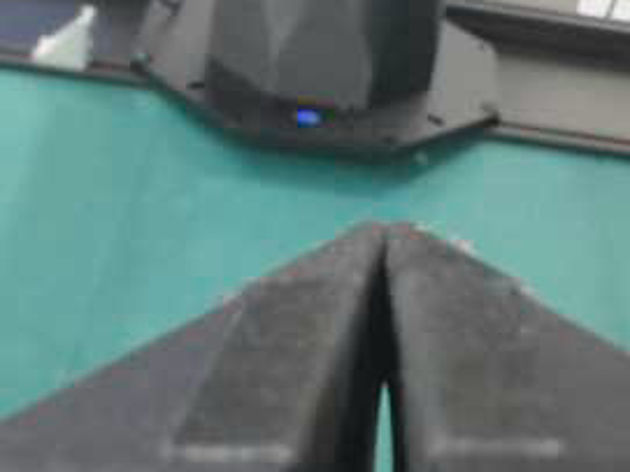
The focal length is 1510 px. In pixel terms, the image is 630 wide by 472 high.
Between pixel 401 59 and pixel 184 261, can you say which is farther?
pixel 401 59

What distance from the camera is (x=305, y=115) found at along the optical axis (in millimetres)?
766

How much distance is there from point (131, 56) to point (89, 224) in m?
0.174

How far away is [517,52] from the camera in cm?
92.4

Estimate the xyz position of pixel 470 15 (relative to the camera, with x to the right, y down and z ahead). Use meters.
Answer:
(0.097, -0.137, 0.933)

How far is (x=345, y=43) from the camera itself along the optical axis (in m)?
0.754

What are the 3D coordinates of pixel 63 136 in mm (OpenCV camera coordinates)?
(-125, -50, 760)

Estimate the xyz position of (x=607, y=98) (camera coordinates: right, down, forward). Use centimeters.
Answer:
(17.4, -8.1, 88.7)

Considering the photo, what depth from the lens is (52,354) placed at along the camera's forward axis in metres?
0.613

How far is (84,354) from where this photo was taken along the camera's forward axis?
61.6 centimetres

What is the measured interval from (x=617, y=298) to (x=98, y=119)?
278 mm

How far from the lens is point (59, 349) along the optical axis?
61.6 cm

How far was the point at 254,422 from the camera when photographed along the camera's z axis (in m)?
0.095

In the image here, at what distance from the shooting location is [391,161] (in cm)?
77.6

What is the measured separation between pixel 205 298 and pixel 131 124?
6.12 inches

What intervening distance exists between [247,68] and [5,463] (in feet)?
2.283

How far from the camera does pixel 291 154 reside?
0.777m

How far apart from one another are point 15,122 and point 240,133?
11.5 cm

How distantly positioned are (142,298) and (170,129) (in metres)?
0.153
